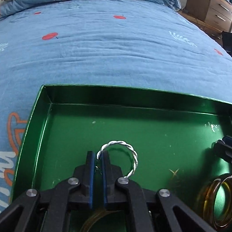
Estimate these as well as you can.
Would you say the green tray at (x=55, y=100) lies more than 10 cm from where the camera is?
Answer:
Yes
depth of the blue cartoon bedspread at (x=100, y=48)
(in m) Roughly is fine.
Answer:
Somewhere near 0.24 m.
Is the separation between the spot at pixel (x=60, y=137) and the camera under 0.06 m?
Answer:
No
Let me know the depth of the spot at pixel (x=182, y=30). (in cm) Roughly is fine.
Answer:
41 cm.
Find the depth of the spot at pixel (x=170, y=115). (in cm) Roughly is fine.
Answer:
16 cm.
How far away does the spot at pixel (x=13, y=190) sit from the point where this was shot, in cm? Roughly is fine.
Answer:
7 cm or so.
